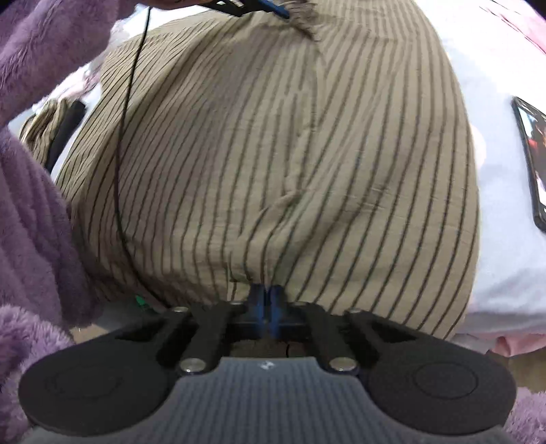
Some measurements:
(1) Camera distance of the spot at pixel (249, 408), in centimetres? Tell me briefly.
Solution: In this image, the depth of the spot at pixel (249, 408) is roughly 4.3 centimeters.
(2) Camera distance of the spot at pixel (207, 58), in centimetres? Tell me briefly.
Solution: In this image, the depth of the spot at pixel (207, 58) is roughly 28.4 centimeters.
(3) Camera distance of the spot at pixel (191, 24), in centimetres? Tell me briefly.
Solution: In this image, the depth of the spot at pixel (191, 24) is roughly 40.1 centimeters.
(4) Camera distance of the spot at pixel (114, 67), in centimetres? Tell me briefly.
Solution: In this image, the depth of the spot at pixel (114, 67) is roughly 37.4 centimeters.
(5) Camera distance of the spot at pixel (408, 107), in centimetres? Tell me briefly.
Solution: In this image, the depth of the spot at pixel (408, 107) is roughly 16.9 centimeters.
